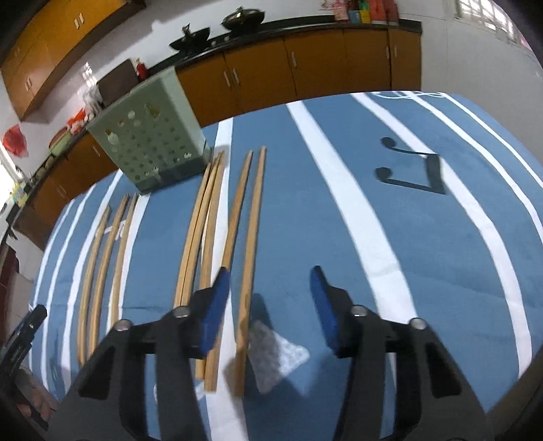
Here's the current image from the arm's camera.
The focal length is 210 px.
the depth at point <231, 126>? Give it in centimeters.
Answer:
33.4 cm
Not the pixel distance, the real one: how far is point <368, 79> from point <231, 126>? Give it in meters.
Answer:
1.430 m
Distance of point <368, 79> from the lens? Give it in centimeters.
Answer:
114.6 cm
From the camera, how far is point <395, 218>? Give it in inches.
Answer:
6.2 in
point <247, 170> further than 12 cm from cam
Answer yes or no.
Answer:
yes
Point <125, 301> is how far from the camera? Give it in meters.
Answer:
0.170 m
